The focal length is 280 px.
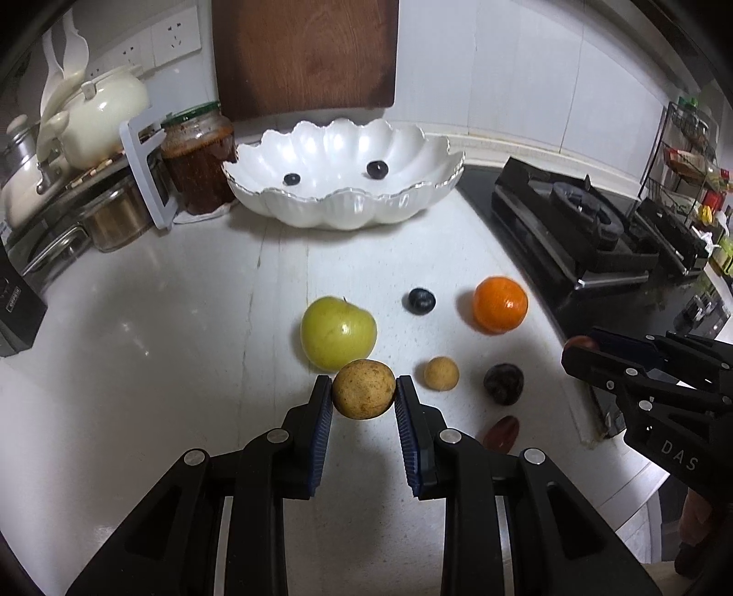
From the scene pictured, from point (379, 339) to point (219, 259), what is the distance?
0.612 ft

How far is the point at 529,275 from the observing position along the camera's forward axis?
0.243 meters

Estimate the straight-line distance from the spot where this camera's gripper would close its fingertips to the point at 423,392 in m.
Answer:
0.064

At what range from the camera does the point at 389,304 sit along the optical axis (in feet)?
0.734

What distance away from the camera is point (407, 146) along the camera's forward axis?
362 mm

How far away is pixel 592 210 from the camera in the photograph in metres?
0.258

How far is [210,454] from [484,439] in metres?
0.177

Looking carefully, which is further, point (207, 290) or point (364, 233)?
point (364, 233)

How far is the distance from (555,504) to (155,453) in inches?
8.75

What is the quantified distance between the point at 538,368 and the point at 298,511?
0.636 feet

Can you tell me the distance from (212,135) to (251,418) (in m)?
0.312

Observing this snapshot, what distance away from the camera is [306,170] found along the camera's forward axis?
0.363 m

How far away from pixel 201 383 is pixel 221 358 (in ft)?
0.081

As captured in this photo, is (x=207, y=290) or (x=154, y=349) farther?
(x=207, y=290)

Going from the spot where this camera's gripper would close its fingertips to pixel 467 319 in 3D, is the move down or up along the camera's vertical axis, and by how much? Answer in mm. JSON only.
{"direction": "up", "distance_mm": 28}

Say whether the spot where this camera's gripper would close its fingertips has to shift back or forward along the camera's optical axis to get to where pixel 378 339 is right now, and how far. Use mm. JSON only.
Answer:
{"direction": "forward", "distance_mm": 73}

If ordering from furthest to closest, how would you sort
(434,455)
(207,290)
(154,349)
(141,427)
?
(207,290), (154,349), (141,427), (434,455)

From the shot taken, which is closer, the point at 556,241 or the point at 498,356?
the point at 498,356

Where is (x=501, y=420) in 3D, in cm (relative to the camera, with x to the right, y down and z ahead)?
(8.7, 6.8, 15.3)

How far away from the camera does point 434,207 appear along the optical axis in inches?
12.60

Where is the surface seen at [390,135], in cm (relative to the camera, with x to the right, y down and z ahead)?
(4.2, -27.0, 37.1)

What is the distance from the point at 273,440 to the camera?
72 millimetres

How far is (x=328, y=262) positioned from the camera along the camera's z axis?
0.256 meters

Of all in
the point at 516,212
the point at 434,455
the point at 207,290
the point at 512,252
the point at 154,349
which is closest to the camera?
the point at 434,455

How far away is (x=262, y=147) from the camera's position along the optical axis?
1.068 feet

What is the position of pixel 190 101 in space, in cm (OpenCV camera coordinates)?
(-28.1, -34.1, 29.6)

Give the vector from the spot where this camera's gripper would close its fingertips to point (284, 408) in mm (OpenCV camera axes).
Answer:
(-50, 28, 39)
